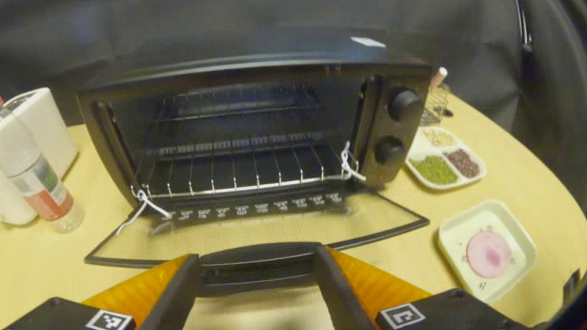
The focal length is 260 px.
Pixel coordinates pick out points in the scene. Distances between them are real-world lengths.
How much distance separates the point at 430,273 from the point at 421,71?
0.248 m

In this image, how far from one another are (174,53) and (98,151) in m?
0.144

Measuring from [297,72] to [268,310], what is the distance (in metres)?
0.245

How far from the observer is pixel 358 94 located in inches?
9.60

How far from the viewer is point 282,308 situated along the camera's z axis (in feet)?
0.697

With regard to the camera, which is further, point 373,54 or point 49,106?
point 49,106

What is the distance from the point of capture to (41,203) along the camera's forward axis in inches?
7.93

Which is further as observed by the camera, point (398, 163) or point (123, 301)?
point (398, 163)

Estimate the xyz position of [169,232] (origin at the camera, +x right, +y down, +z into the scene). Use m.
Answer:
(-0.147, 0.097, 0.274)

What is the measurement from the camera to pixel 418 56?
56.5 centimetres

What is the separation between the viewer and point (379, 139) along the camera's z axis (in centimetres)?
26.9

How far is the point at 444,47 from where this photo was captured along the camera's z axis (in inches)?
22.13

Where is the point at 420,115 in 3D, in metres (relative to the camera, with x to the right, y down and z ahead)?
(0.135, -0.054, 0.240)

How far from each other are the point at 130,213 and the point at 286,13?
19.92 inches

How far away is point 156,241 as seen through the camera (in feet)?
0.857

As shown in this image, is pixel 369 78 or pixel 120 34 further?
pixel 120 34

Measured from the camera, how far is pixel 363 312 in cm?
8.2
